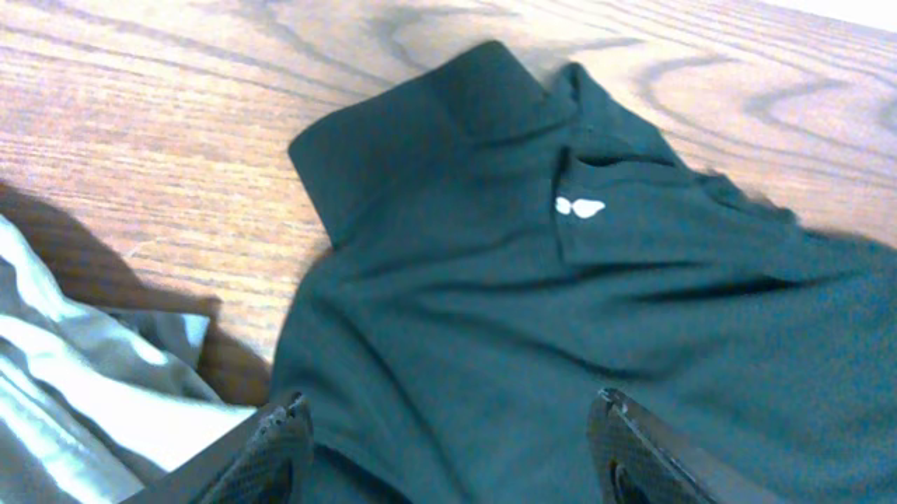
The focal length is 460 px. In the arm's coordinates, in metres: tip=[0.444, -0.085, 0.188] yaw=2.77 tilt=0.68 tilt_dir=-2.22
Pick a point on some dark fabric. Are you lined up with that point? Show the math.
Dark fabric: pixel (491, 305)
Going straight down, the gripper lands at: (379, 366)
Offset right in the image: about 0.071 m
Offset up in the image: about 0.039 m
Image right, in the arm's axes = (cos(yaw), sin(yaw)) = (cos(2.77), sin(2.77)) = (-0.932, 0.363)
Image up, in the arm's axes = (-sin(yaw), cos(yaw)) = (-0.363, -0.932)
Move = offset right * image right + offset up * image up = 0.071 * (-0.932, 0.363) + 0.039 * (-0.363, -0.932) = (-0.080, -0.011) m
Target = tip + move = (0.444, -0.085) + (-0.080, -0.011) = (0.364, -0.096) m
Distance to move = sqrt((-0.080)^2 + (-0.011)^2) = 0.081 m
Lined up (within 0.02 m)? 0.081 >= 0.02, so no
